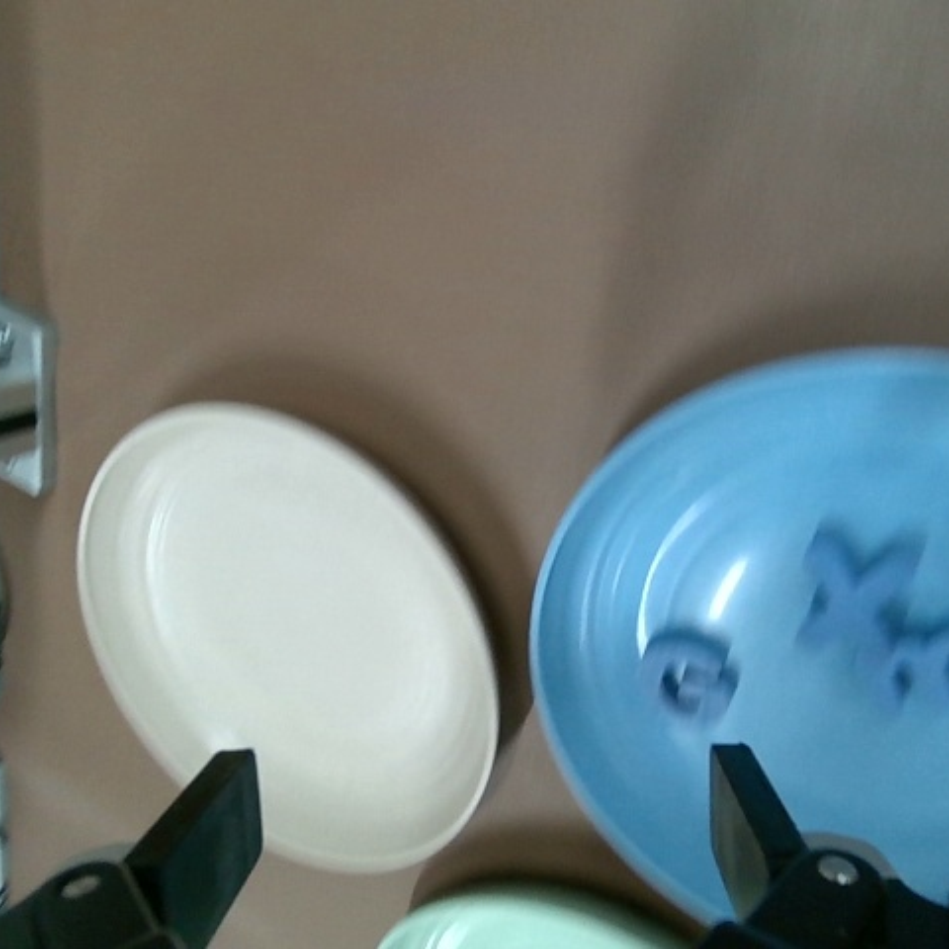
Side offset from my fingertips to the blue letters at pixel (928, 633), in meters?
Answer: 0.125 meters right.
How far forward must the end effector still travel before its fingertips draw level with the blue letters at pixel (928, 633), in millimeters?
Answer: 56 millimeters.
